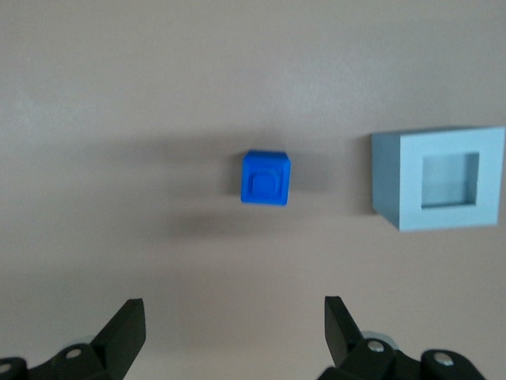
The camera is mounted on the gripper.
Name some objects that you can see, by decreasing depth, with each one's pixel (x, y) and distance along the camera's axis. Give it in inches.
1. blue cube: [266, 175]; 11.2 in
2. light blue box: [449, 177]; 11.0 in

